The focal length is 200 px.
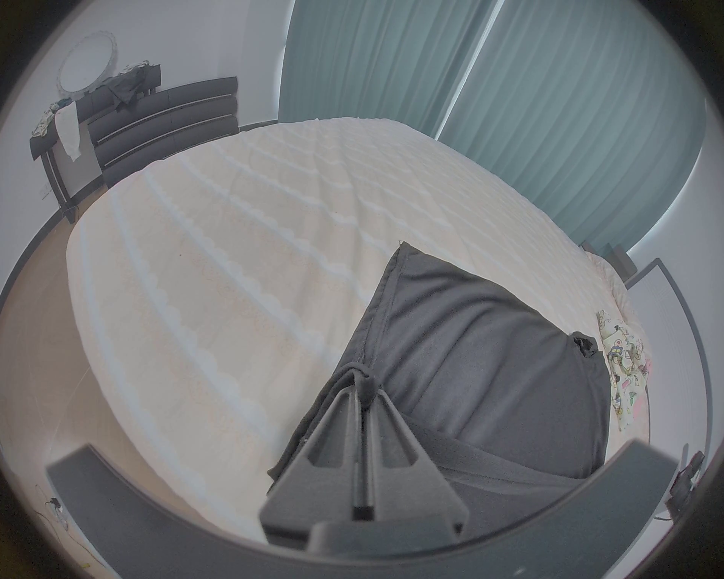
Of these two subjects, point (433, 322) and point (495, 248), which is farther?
point (495, 248)

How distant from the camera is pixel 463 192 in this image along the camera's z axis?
490 mm

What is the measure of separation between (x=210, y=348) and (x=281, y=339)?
64 mm

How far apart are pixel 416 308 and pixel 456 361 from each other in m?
0.07

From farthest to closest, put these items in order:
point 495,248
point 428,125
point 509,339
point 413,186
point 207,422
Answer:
1. point 428,125
2. point 413,186
3. point 495,248
4. point 509,339
5. point 207,422

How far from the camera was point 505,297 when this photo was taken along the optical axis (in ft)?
0.84

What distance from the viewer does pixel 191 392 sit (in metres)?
0.11

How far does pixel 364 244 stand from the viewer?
25.3cm

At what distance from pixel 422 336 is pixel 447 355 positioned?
3.3 cm

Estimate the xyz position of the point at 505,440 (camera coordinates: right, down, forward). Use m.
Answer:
(0.152, 0.160, 0.146)

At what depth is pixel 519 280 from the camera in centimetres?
32.2

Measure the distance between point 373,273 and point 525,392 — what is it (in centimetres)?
24.8

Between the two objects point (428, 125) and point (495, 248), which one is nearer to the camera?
point (495, 248)

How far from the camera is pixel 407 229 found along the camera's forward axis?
30.0cm

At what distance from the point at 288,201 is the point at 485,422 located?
370 millimetres

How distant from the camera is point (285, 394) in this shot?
0.14m

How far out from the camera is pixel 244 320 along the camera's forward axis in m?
0.16

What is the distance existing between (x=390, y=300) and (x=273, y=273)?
12.7 centimetres

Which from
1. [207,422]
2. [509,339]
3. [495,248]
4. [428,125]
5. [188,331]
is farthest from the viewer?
[428,125]

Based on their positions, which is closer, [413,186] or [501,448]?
[501,448]

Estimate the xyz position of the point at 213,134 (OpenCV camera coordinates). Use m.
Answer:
(-1.252, -1.314, 1.138)

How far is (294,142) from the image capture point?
0.41 metres

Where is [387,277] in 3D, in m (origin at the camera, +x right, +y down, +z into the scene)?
(0.030, -0.014, 0.229)
